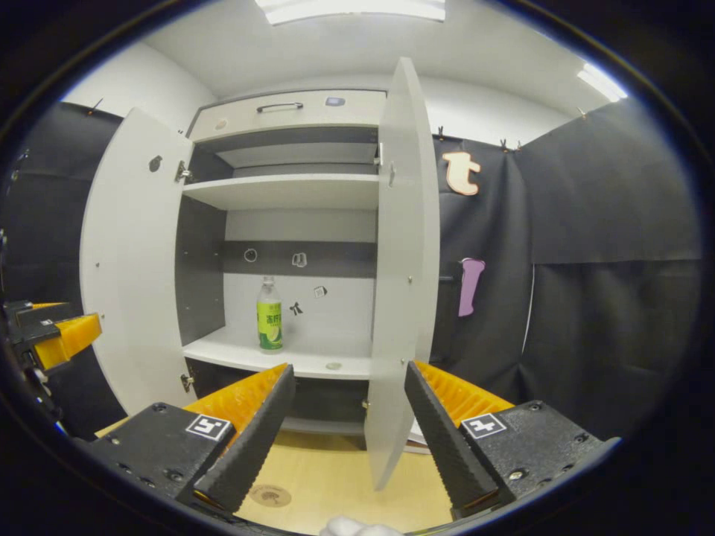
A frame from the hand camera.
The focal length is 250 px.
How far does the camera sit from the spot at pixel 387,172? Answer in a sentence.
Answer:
The z-distance from the camera to the spot at pixel 387,172 is 35.6 centimetres.
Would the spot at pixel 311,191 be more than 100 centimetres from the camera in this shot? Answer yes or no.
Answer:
no
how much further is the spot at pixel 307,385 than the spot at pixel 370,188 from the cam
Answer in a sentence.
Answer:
The distance from the camera to the spot at pixel 307,385 minus the distance to the spot at pixel 370,188 comes out to 20.9 centimetres.
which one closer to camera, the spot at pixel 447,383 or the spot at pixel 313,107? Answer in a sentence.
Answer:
Comparing the spot at pixel 447,383 with the spot at pixel 313,107, the nearer to the camera is the spot at pixel 447,383.
